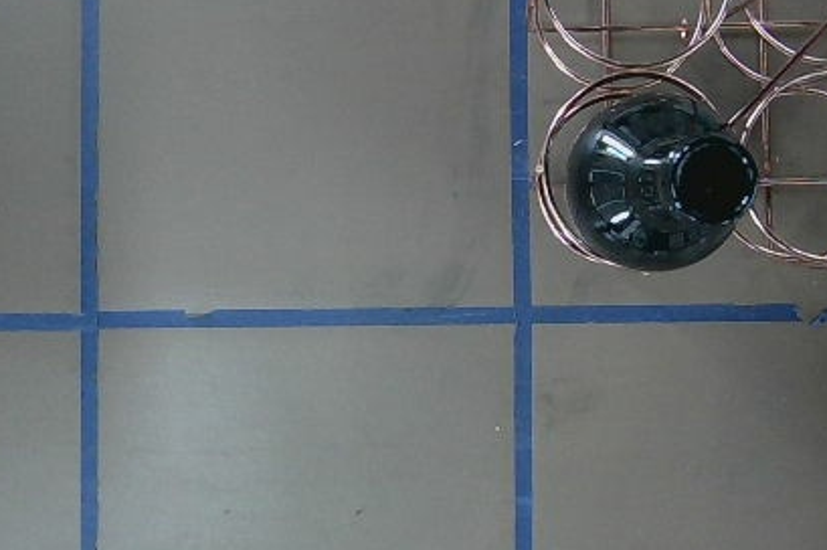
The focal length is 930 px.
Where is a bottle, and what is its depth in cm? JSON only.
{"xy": [660, 180], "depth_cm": 29.0}
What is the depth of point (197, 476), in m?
0.527
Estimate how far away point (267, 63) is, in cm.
52.9
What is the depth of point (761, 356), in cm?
52.3
